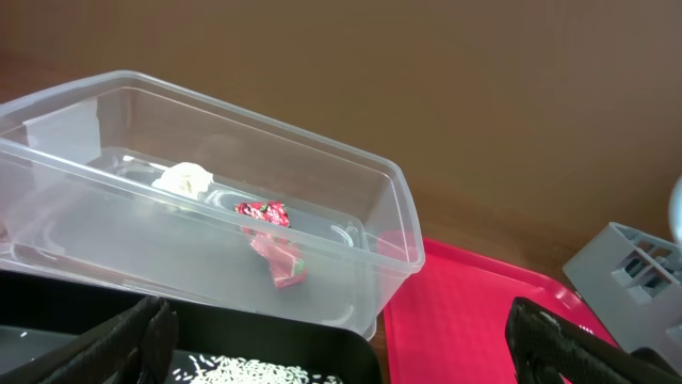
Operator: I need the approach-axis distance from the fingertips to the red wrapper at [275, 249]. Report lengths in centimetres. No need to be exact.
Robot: approximately 13 cm
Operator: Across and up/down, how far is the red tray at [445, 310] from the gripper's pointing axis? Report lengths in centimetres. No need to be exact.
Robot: right 11 cm; down 21 cm
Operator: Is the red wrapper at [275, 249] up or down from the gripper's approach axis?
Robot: down
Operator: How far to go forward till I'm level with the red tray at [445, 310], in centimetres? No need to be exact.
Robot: approximately 21 cm
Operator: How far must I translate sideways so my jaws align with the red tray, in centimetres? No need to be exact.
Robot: right 11 cm
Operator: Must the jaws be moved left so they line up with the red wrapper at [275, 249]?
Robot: yes
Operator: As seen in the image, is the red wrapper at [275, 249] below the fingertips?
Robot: no
